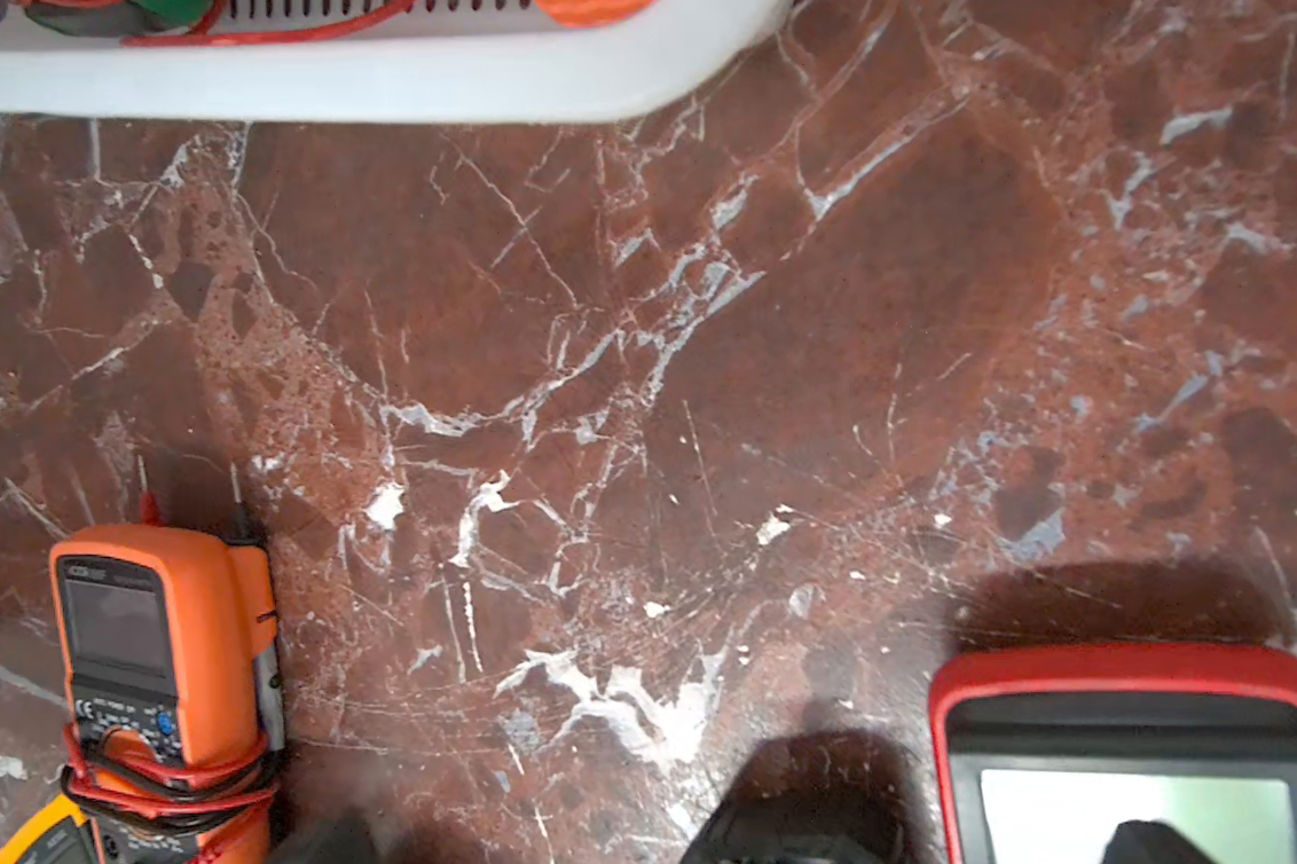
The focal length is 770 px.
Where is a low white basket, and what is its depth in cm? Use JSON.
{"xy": [462, 64], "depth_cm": 13.7}
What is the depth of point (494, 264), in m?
0.267
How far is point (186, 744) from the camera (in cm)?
29.6
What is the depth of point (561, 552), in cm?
27.0
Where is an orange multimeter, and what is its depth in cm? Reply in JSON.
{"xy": [164, 598], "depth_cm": 29.0}
